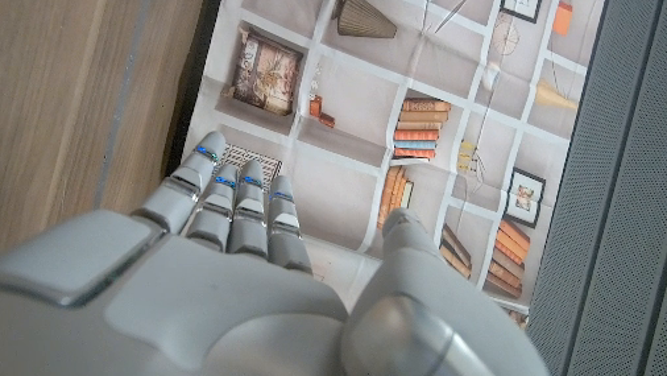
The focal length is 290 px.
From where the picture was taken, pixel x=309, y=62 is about 58.4cm away.
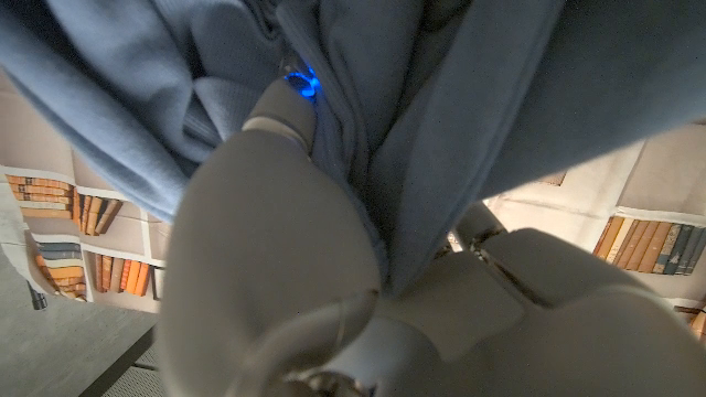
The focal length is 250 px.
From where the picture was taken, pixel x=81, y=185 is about 53.9cm away.
